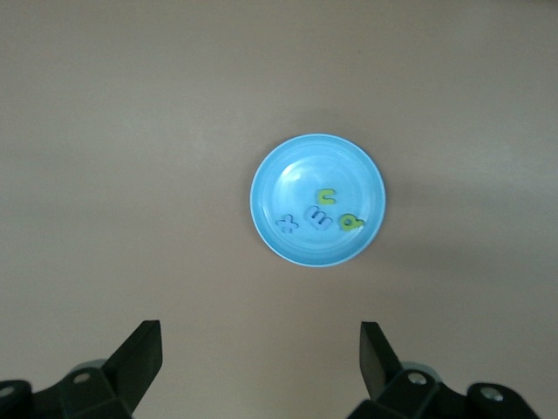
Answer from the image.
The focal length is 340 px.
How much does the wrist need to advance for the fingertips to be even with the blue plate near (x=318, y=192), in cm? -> 36.7 cm.
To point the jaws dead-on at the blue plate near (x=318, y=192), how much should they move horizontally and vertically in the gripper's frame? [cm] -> The in-plane displacement from the gripper axis to the blue plate near (x=318, y=192) amounts to 6.7 cm to the right and 6.2 cm up.
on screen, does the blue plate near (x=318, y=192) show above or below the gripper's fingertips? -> In the shot, the blue plate near (x=318, y=192) is above the gripper's fingertips.
